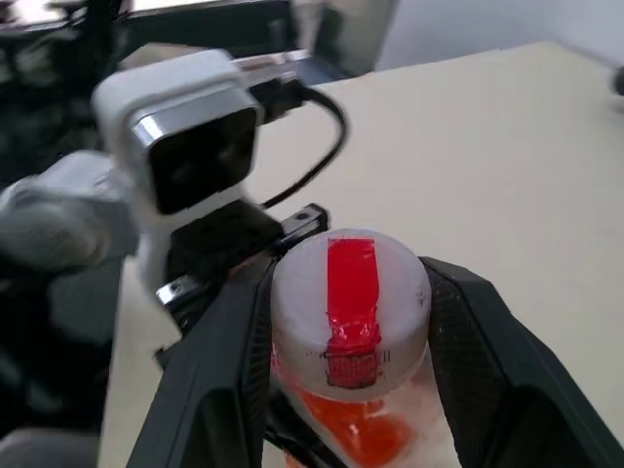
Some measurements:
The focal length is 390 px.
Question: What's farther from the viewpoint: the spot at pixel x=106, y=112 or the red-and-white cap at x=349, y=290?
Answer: The spot at pixel x=106, y=112

